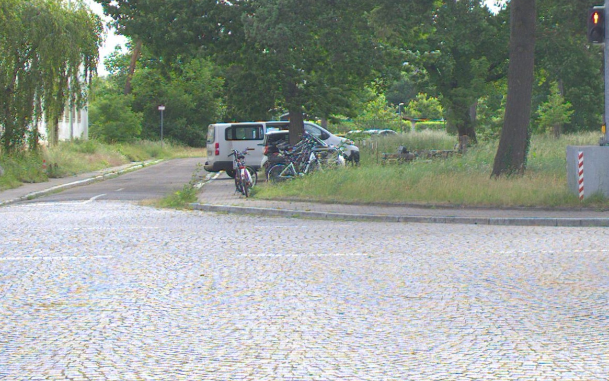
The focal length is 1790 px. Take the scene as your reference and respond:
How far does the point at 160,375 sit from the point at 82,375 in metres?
0.48

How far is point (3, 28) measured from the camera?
60338 millimetres

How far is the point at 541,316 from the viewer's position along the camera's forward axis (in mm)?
14382

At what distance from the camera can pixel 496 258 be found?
20293mm

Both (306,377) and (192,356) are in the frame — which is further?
(192,356)

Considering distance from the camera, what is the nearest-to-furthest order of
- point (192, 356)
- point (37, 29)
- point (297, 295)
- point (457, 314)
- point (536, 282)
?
point (192, 356) → point (457, 314) → point (297, 295) → point (536, 282) → point (37, 29)

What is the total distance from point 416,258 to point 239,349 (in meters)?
8.78

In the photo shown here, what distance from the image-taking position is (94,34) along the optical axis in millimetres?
60923

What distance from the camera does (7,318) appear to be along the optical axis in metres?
14.4

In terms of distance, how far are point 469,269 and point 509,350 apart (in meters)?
6.97

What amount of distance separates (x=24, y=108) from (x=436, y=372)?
5262 cm

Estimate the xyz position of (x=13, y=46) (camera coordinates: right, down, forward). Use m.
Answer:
(-9.90, -4.88, 61.07)

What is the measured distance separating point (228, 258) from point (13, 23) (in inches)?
1633

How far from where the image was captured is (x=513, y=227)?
1043 inches

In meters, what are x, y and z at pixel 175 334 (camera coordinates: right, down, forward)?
(-0.94, 1.04, 13.13)

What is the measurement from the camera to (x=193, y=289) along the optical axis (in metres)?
16.8

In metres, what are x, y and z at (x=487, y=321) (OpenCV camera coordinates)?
(1.42, 1.00, 13.88)

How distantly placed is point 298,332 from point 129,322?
1484 mm

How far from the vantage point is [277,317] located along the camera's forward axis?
46.6ft

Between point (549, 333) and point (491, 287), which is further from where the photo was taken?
point (491, 287)

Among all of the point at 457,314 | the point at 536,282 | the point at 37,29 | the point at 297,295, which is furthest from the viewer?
the point at 37,29

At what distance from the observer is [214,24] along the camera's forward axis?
49.8 meters

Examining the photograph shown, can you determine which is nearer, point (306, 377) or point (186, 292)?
point (306, 377)
